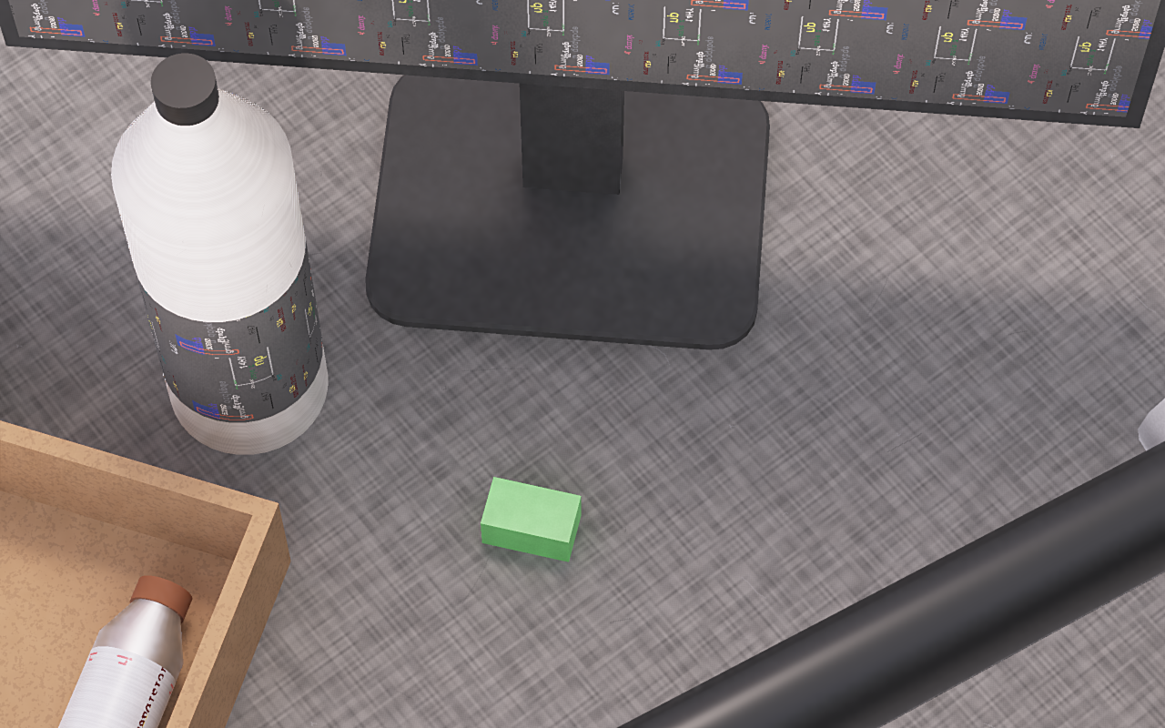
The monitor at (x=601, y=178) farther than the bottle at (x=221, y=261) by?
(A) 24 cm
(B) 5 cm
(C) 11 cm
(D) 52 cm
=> A
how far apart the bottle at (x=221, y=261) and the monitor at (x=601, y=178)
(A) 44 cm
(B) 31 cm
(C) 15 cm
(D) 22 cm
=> B
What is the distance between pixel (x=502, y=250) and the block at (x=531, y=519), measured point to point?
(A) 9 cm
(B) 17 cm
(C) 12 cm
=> B
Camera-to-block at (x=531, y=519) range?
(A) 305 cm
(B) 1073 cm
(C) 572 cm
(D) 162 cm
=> D
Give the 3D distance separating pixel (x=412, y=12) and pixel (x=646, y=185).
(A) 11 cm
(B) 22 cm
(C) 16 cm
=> B
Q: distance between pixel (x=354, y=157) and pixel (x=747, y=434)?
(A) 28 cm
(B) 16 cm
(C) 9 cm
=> A
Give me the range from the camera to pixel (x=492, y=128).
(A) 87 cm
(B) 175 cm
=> B
